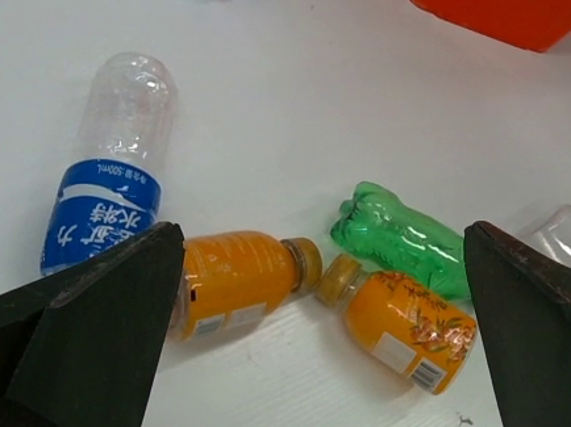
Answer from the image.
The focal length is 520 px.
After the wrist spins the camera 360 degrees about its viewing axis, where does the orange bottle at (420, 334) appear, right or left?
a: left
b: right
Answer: b
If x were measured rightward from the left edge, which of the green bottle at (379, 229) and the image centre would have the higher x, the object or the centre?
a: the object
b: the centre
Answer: a
